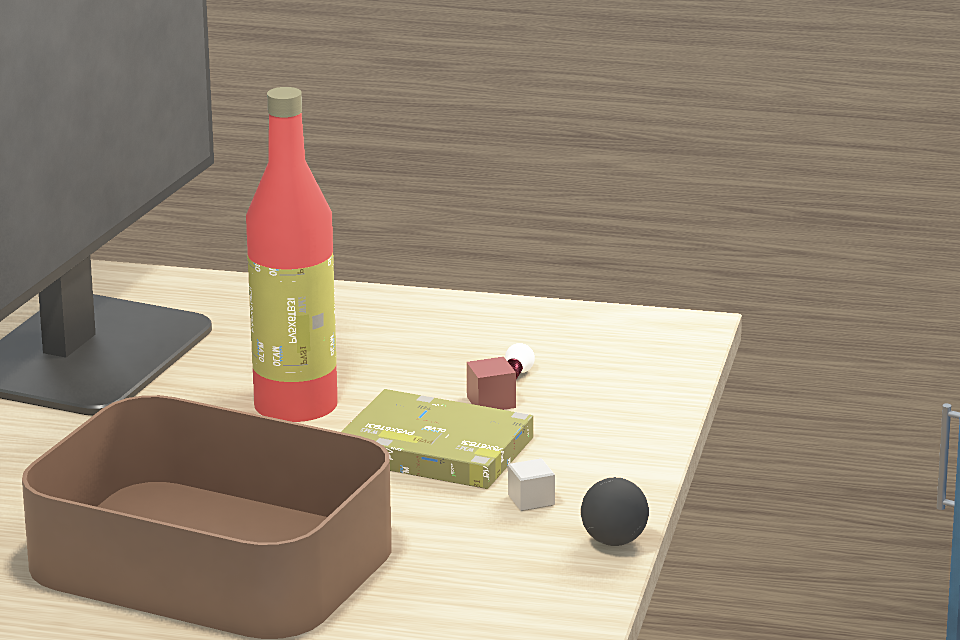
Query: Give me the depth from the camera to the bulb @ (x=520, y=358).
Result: 2.90 m
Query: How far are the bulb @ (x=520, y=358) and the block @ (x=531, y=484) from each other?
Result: 0.25 m
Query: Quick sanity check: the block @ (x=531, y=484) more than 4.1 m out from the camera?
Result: no
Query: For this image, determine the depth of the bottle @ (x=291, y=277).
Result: 2.77 m
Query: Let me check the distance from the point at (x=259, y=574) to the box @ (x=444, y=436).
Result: 0.34 m
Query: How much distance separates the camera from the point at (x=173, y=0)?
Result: 3.00 m
